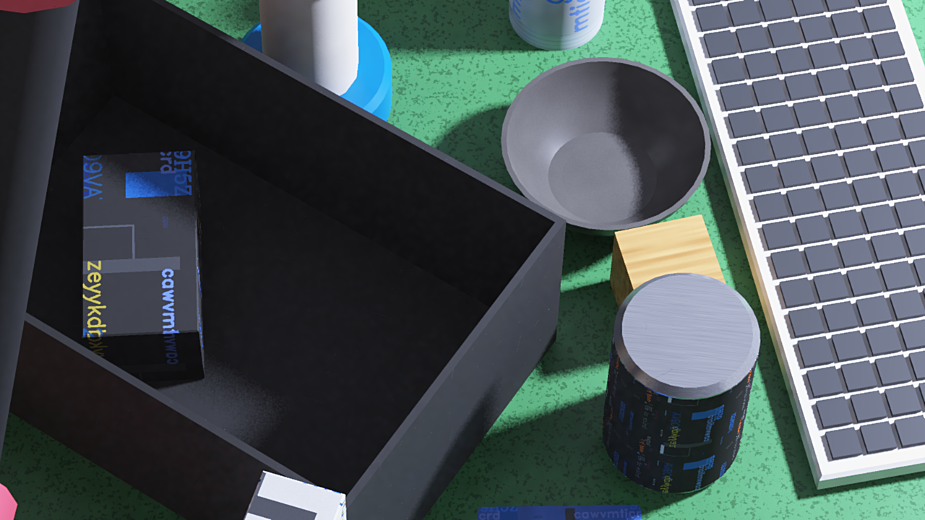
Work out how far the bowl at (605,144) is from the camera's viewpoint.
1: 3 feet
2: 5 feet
2
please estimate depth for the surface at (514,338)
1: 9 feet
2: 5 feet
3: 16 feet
2
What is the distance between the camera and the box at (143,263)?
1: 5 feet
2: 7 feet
1
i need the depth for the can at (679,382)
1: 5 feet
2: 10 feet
1
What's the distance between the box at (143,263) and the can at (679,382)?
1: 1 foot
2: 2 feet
1
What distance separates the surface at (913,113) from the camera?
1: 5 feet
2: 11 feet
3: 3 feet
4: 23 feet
1
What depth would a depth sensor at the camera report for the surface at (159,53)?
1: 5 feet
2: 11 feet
1
